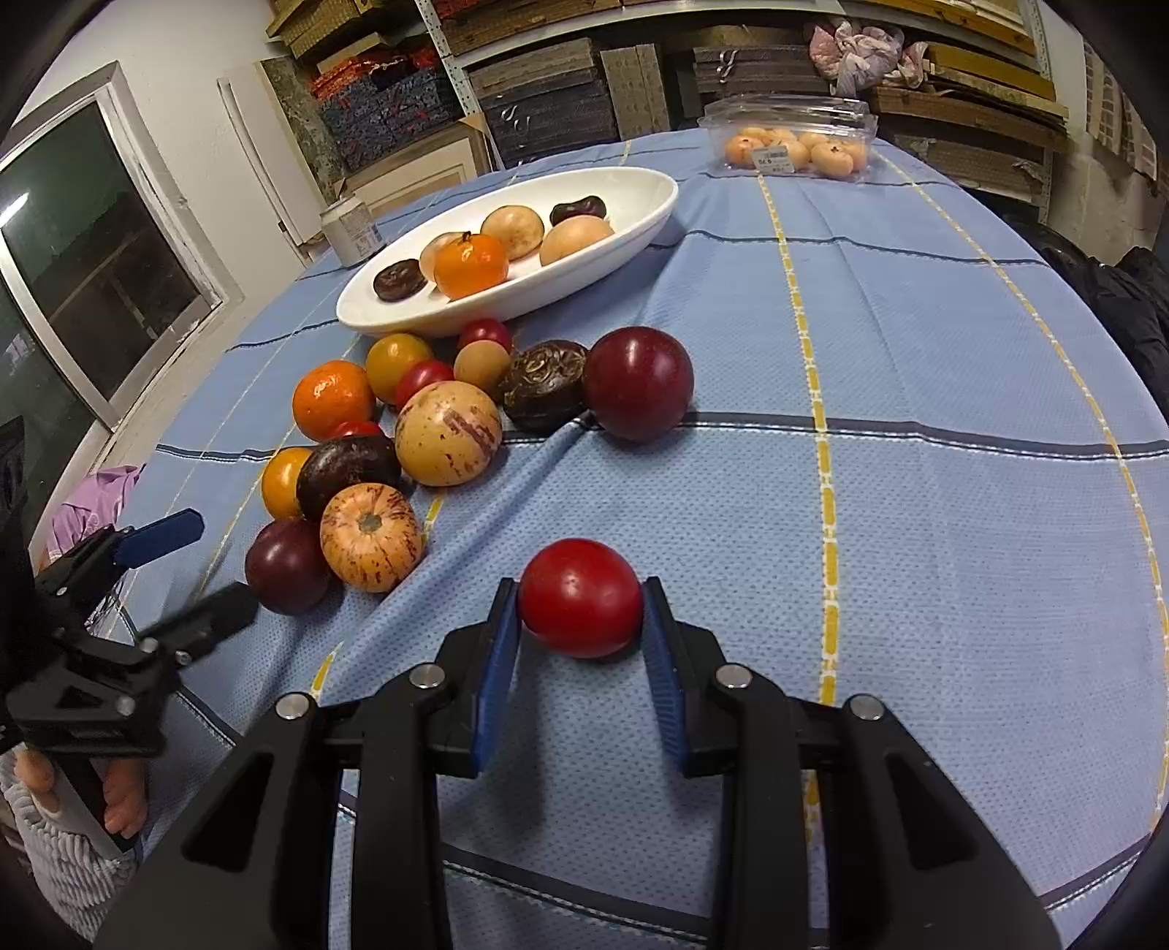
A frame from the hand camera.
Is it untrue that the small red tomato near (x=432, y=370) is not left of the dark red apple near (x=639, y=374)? Yes
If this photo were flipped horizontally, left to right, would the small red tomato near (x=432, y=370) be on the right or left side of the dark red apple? Right
